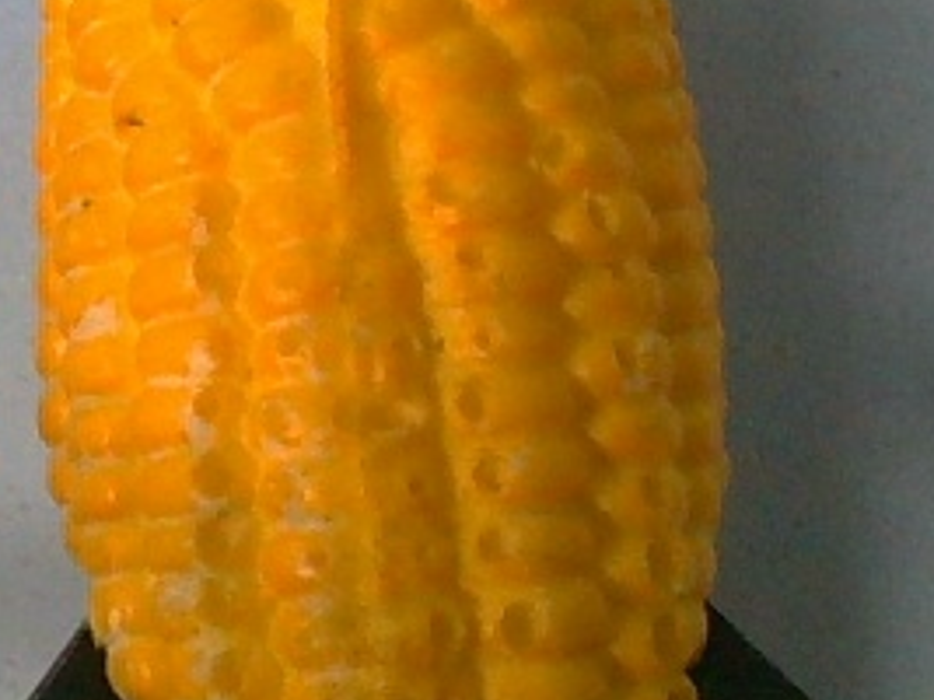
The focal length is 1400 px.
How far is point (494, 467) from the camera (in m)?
0.071
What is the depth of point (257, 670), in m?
0.072
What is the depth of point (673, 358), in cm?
7.6
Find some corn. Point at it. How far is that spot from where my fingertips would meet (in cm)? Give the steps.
Where the fingertips would meet: pixel (386, 589), depth ~ 10.0 cm
Corn: pixel (383, 344), depth ~ 7.2 cm
Forward = object depth - fingertip depth = 7.2 - 10.0 = -2.8 cm
Right of the fingertips ~ -0.2 cm
Down from the fingertips ~ -1.9 cm
Straight-line distance = sqrt(forward**2 + right**2 + down**2) = sqrt((-2.8)**2 + (-0.2)**2 + (-1.9)**2) = 3.4 cm
